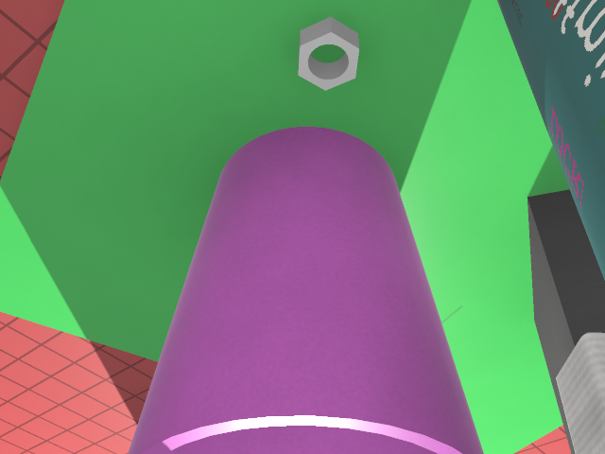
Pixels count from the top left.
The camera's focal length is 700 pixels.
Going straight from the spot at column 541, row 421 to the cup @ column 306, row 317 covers 19 centimeters.
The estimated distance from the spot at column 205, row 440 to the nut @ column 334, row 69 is 9 centimeters.
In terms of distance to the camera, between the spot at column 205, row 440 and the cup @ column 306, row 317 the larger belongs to the spot at column 205, row 440.
